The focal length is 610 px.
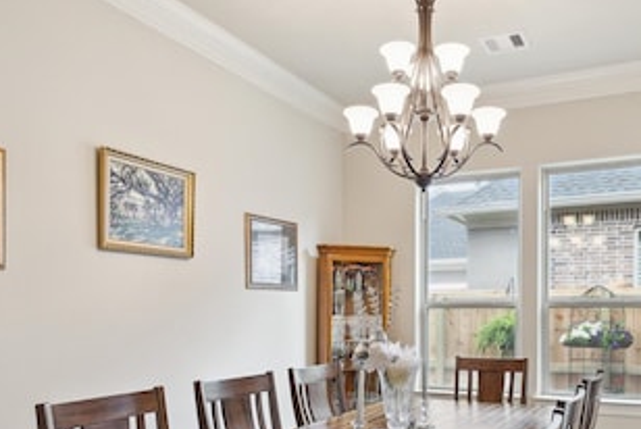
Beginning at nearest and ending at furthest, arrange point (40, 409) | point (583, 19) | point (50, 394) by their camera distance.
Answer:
1. point (40, 409)
2. point (50, 394)
3. point (583, 19)

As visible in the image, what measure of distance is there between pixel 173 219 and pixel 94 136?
0.62 m

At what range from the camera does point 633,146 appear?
4.17 meters

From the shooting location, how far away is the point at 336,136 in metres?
5.41

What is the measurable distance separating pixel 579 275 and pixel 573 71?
148 cm

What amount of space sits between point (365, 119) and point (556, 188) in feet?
7.73

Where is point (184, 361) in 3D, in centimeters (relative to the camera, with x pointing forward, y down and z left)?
(370, 88, 78)

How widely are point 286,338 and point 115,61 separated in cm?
213

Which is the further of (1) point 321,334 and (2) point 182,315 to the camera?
(1) point 321,334

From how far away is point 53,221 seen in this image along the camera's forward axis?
314 centimetres

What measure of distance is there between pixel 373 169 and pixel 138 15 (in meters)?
2.24

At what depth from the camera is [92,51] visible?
3.45 metres

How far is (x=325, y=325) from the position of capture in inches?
190

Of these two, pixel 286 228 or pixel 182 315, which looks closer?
pixel 182 315

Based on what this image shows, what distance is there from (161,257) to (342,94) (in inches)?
83.7

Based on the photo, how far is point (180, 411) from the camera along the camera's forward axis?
3.67 metres

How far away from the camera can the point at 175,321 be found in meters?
3.70

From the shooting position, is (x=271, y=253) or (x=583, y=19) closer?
(x=583, y=19)

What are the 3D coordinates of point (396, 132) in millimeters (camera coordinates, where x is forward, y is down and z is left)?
(2867, -367, -363)

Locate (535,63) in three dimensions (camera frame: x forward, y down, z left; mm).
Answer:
(4239, -1038, -1508)

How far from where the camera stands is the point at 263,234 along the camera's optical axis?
14.6 feet

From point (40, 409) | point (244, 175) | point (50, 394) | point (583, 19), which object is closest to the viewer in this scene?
point (40, 409)

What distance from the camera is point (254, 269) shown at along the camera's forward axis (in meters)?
4.35
